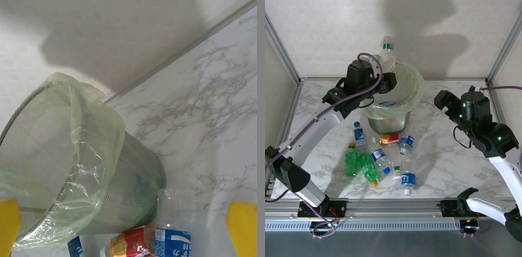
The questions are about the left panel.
Query: In this image, is the liner located at [95, 134] less than 8 centimeters from the tips of the fingers? Answer yes or no.
Result: no
